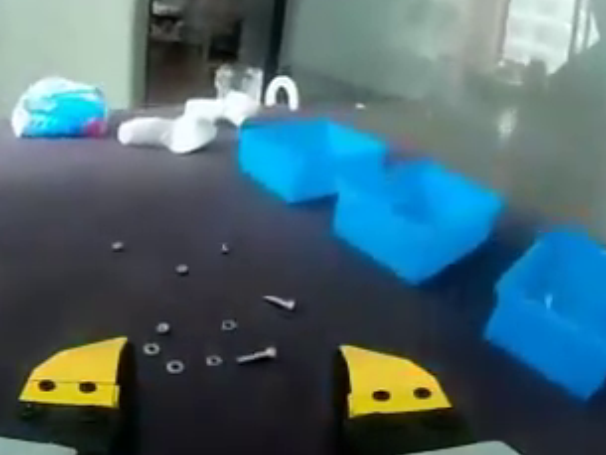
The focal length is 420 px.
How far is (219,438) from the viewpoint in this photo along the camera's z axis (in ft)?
0.672

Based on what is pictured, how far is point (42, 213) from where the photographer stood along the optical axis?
35.0 cm

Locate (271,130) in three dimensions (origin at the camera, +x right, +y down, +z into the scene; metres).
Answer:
(-0.041, -0.126, 0.538)

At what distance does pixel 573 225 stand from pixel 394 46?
44.4 cm

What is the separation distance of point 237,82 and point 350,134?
0.290 metres

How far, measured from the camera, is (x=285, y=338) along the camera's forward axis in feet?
0.932

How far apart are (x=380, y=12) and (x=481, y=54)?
0.227 meters

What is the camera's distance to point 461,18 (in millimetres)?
595

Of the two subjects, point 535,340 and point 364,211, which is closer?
point 535,340

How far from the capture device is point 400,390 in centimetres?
9.1

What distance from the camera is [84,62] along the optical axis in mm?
1475

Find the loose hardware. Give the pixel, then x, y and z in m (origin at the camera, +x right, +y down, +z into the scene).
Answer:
(213, 360), at (-0.053, 0.086, 0.253)

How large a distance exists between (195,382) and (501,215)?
445 millimetres

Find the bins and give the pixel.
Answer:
(306,153)

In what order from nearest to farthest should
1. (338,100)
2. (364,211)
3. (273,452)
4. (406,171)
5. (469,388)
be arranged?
1. (273,452)
2. (469,388)
3. (364,211)
4. (406,171)
5. (338,100)

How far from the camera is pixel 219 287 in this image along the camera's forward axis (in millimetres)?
320

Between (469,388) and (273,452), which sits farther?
(469,388)

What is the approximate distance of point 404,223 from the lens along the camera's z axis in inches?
13.82

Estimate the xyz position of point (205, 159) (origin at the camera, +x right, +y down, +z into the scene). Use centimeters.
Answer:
(-12.7, -8.7, 53.6)
